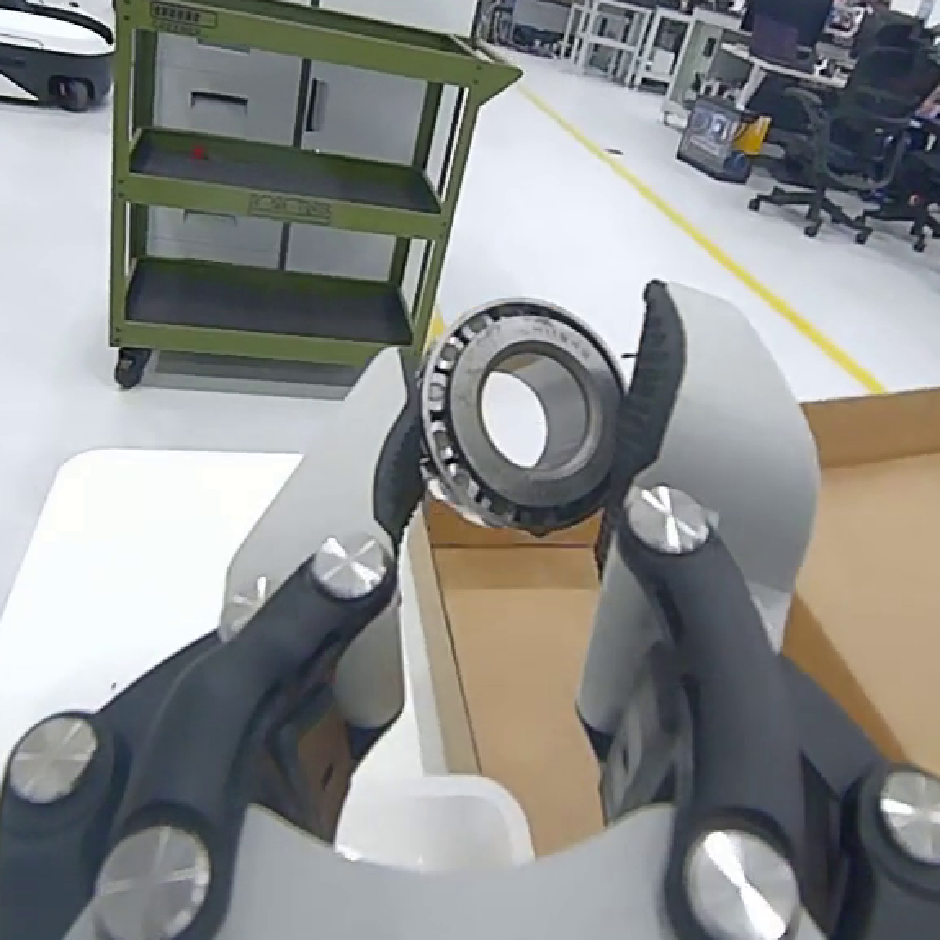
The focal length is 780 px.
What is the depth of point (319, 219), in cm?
149.1
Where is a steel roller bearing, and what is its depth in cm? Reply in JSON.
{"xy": [541, 345], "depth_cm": 12.2}
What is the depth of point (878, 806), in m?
0.067
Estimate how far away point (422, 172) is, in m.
1.727
